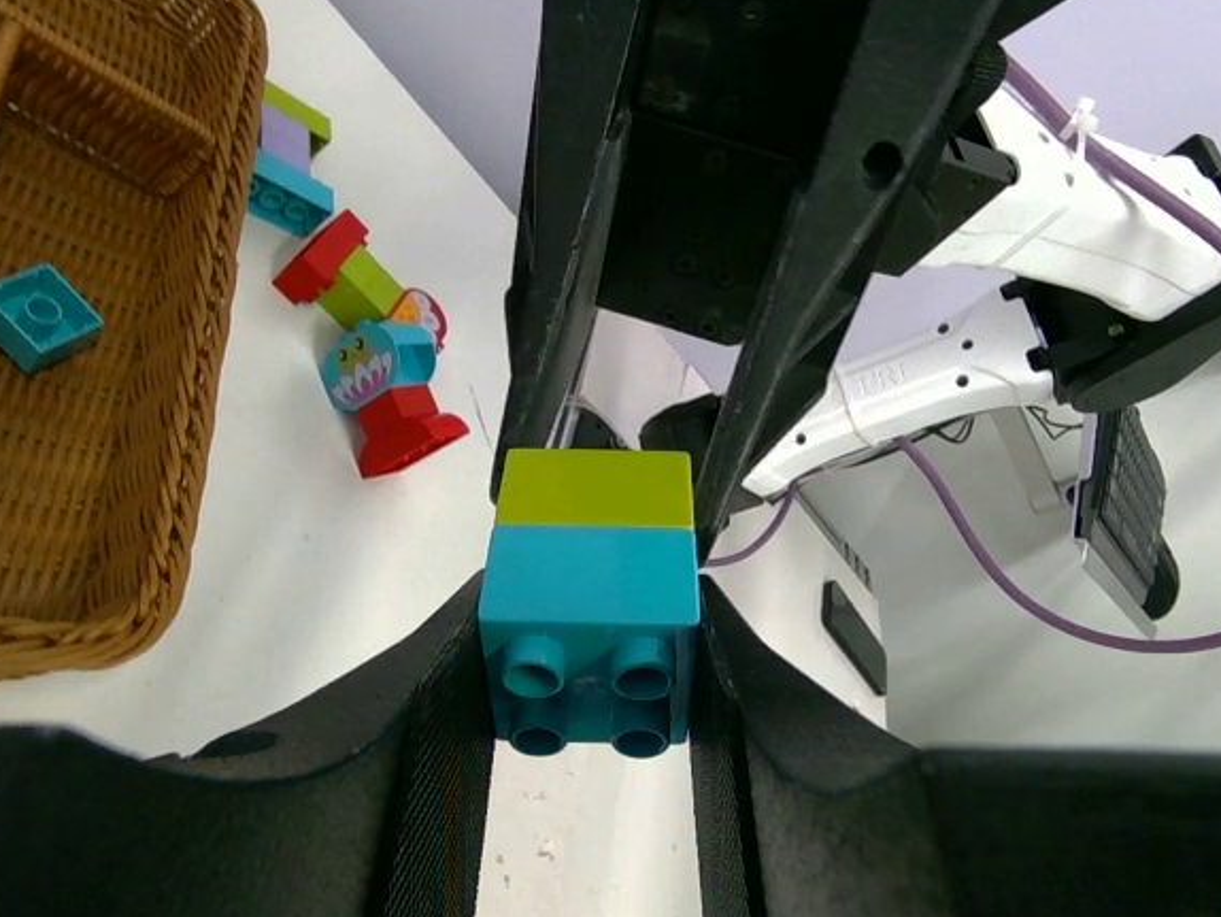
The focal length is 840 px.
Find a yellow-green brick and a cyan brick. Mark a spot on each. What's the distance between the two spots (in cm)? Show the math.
Yellow-green brick: pixel (554, 488), depth ≈ 13.4 cm
Cyan brick: pixel (586, 609), depth ≈ 11.6 cm
Difference in the image plane ≈ 1.8 cm
Depth difference = 13.4 − 11.6 = 1.8 cm
Distance = √(difference in the image plane² + depth difference²) = √(1.8² + 1.8²) = 2.5 cm
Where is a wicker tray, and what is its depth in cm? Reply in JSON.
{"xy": [105, 88], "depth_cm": 37.5}
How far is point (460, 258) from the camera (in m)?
0.646
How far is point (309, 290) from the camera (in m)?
0.486
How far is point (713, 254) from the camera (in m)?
0.193
